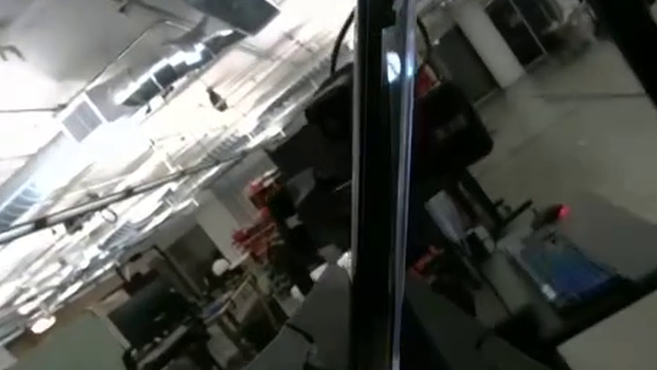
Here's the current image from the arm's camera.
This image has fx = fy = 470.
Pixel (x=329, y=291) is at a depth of 0.089 meters.
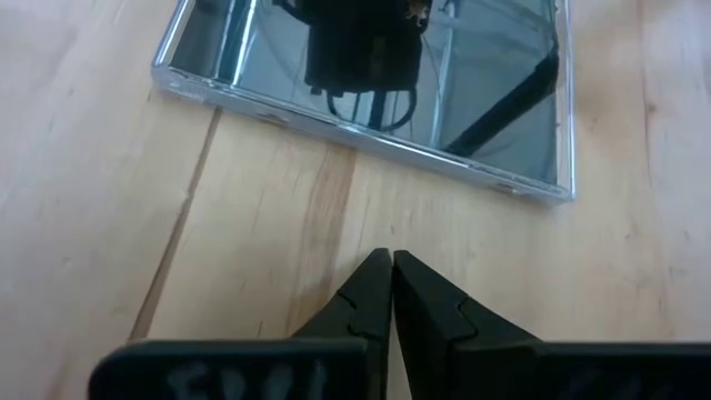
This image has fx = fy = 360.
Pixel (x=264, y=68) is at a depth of 0.107 meters.
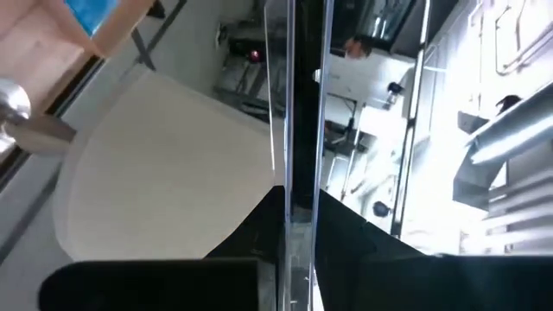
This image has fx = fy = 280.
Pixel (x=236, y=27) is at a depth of 3.682 meters.
